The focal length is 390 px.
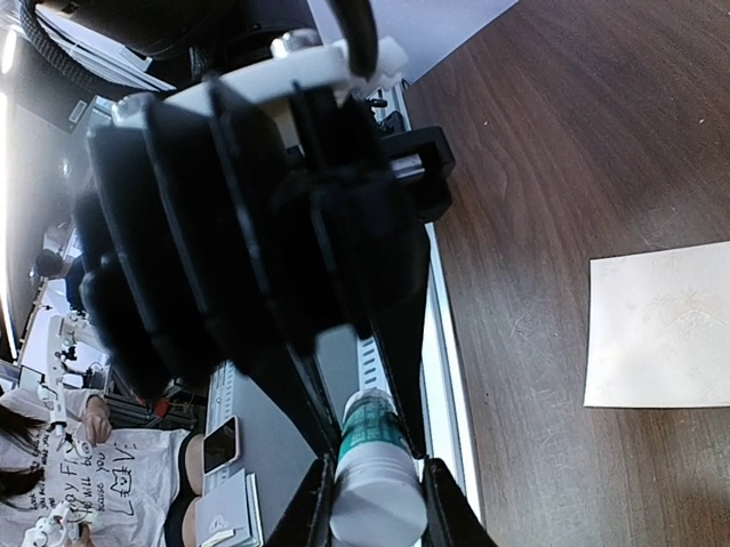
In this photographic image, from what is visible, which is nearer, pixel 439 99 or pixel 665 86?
pixel 665 86

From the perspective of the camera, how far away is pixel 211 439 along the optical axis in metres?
0.642

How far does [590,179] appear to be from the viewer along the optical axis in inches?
11.56

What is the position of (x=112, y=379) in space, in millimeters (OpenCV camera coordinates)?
(-2065, 868, 2630)

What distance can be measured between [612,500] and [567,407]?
0.079 m

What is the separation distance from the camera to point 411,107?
1.822 ft

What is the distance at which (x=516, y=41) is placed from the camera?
1.395 feet

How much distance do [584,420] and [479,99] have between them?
38.7 centimetres

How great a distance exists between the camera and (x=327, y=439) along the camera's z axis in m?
0.112

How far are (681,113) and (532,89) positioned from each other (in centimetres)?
18.0

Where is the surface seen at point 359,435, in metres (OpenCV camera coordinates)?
(-0.002, 0.047, 0.105)

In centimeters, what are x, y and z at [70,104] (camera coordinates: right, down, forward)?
(-62.6, -35.6, 60.2)

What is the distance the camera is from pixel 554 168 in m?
0.326

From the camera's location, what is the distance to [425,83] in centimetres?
55.8

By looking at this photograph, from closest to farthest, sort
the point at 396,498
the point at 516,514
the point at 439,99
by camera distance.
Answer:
the point at 396,498 → the point at 516,514 → the point at 439,99

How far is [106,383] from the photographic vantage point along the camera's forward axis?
2.518 m

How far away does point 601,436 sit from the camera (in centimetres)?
21.7

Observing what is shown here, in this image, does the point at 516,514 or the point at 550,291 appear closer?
the point at 516,514

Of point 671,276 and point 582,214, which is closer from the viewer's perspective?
point 671,276

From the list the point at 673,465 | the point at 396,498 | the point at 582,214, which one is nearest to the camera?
the point at 396,498

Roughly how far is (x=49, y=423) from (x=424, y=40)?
3.448 ft

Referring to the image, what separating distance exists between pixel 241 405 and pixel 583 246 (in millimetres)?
563

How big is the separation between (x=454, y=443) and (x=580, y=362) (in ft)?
0.416
